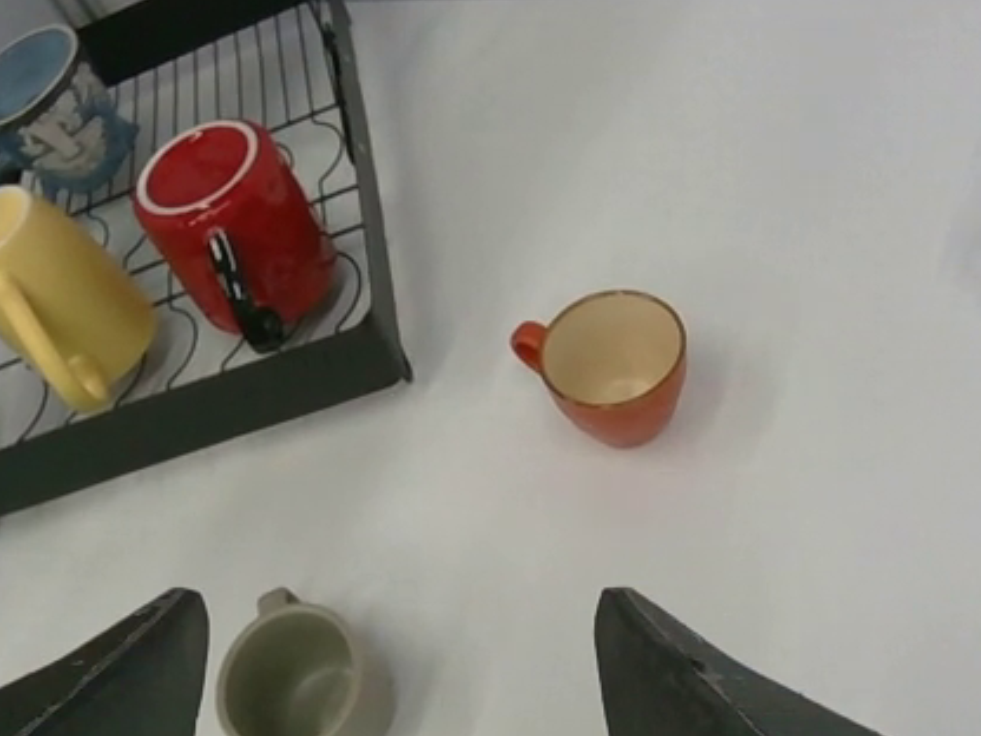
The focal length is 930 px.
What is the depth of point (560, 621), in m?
0.407
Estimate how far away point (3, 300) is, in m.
0.479
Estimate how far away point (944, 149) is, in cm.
46.7
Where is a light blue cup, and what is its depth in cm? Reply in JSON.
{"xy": [36, 104], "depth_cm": 58.2}
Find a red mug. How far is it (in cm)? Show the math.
Position in the image: (220, 201)
Opposite edges: (179, 135), (292, 323)
Apparent span = sqrt((292 - 179)^2 + (323 - 135)^2) = 219 px
True span ≈ 11.6 cm
Distance from the camera = focal length * true span / apparent span = 930 * 11.6 / 219 = 49.3 cm
